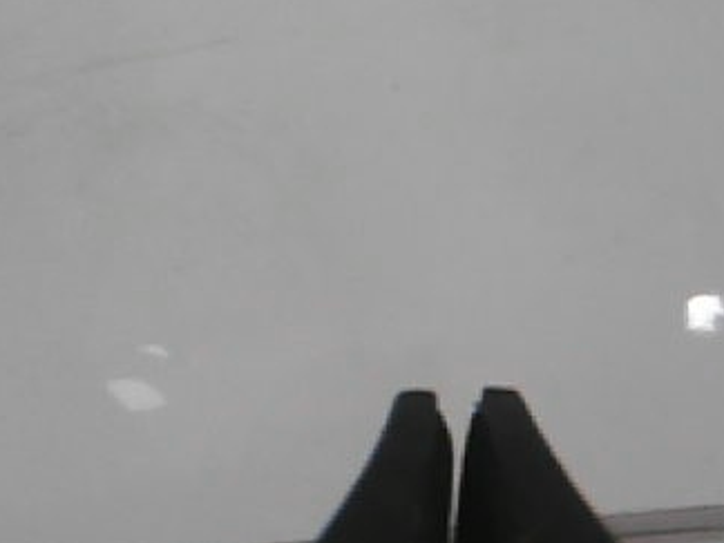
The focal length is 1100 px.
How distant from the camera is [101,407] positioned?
17.9 cm

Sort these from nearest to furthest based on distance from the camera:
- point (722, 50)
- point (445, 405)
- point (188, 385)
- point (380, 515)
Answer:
1. point (380, 515)
2. point (445, 405)
3. point (722, 50)
4. point (188, 385)

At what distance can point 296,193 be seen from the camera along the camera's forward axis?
171 mm

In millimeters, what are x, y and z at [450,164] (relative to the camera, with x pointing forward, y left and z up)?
(165, -13, 16)

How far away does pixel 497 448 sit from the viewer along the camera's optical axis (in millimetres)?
99

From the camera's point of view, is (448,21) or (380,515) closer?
(380,515)

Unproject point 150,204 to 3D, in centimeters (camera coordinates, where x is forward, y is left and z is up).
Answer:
(17.6, 3.3, 1.1)

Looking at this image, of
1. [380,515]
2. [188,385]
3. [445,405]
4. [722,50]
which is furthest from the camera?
[188,385]

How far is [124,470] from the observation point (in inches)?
7.03

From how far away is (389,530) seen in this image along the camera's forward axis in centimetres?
8.6

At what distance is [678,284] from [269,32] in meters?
0.073

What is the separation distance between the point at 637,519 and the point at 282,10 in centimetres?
9.3

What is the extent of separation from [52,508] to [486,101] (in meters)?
0.092

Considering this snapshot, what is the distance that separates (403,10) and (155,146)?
0.044 metres

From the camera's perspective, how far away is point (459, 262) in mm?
166

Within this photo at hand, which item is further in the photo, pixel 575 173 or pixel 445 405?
pixel 575 173

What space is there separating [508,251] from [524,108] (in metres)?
0.022

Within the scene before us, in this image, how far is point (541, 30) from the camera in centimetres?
16.1

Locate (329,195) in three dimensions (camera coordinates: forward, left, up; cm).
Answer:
(17.0, 0.5, 1.2)

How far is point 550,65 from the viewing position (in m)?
0.161

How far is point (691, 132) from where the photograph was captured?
6.19 inches

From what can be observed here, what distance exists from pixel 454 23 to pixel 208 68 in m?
0.039

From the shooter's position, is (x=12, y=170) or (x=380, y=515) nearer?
(x=380, y=515)
